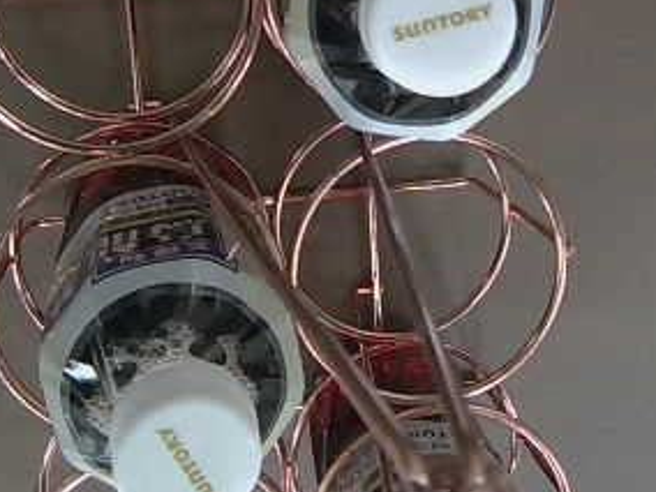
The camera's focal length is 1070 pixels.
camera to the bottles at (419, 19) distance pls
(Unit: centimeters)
26.1 centimeters
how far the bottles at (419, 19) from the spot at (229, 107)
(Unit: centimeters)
17.6 centimeters
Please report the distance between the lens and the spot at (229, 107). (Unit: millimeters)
425 millimeters
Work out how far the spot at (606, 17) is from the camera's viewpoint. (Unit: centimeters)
43.3 centimeters
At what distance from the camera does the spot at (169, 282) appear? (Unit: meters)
0.280 meters
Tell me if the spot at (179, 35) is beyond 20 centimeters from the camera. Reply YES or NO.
YES
